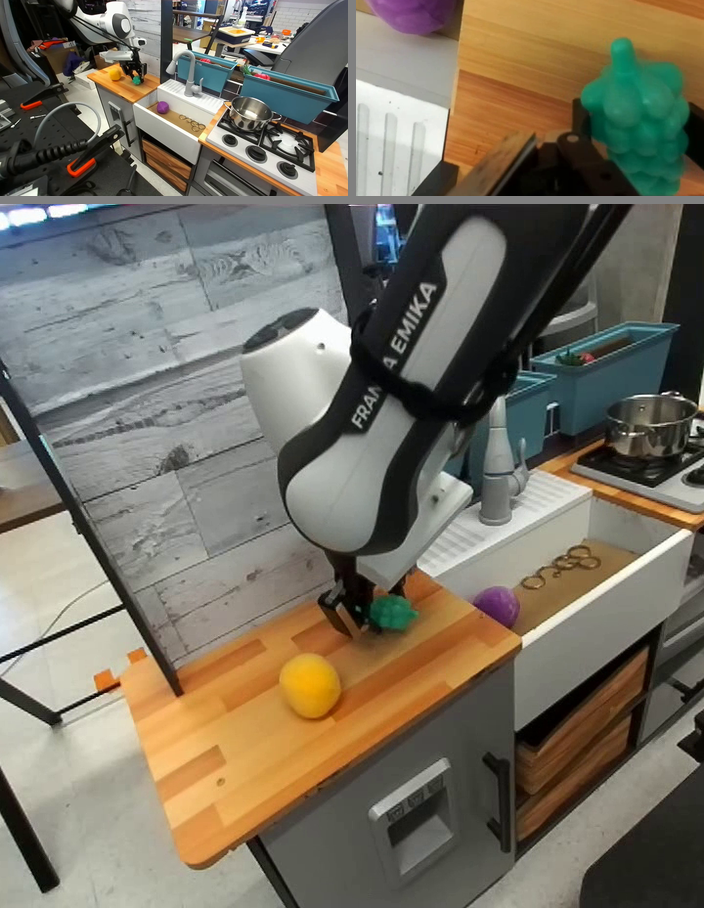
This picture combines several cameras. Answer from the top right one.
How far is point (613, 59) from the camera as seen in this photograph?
5.54 inches

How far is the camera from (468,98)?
200 mm

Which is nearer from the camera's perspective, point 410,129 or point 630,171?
point 630,171

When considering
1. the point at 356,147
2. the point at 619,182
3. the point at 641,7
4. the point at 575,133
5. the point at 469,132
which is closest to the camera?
the point at 619,182

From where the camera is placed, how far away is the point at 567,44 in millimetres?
172

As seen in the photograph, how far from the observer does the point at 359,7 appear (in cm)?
31.6

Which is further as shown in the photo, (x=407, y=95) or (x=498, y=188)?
(x=407, y=95)

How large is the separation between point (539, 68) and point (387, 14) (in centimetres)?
12.7

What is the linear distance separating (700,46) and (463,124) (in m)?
0.14

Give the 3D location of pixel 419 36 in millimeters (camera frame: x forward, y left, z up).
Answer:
(298, 89, 51)

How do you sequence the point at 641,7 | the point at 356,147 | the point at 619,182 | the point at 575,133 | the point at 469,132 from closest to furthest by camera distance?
1. the point at 619,182
2. the point at 575,133
3. the point at 641,7
4. the point at 469,132
5. the point at 356,147

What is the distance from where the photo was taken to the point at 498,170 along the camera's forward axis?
4.29 inches

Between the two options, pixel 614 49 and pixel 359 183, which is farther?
pixel 359 183

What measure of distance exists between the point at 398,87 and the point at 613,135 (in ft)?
0.45

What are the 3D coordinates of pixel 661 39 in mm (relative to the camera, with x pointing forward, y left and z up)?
(158, -62, 28)

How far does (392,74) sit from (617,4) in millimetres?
147

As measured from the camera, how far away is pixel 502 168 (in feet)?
0.36

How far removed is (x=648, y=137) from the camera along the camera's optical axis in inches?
5.29

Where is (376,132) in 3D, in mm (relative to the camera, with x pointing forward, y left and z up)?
(227, 92, -20)

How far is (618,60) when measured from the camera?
13.9 centimetres

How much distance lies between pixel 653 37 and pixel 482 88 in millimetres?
95

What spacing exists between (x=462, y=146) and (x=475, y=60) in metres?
0.06

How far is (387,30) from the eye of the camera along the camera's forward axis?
0.970 feet
